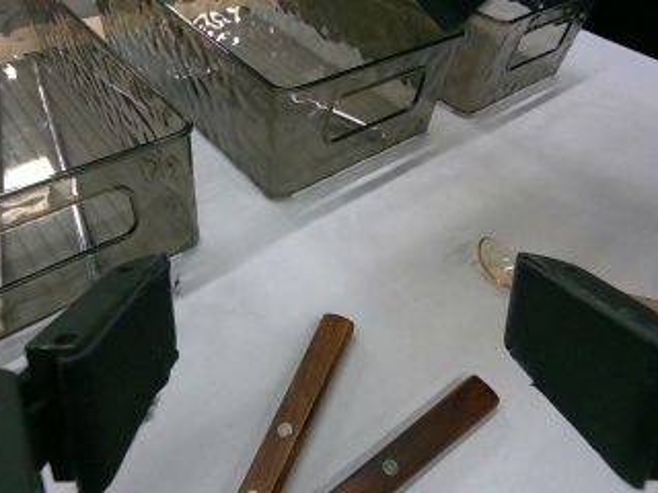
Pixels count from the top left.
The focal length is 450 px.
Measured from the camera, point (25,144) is 27.8 cm away.
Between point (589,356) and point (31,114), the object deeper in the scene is point (31,114).
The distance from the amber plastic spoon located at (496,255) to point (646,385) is 21.0 cm.
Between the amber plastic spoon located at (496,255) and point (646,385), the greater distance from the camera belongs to the amber plastic spoon located at (496,255).
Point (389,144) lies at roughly 32.1 cm from the camera.
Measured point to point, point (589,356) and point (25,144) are 32.5 cm apart.
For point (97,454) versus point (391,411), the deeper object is point (391,411).
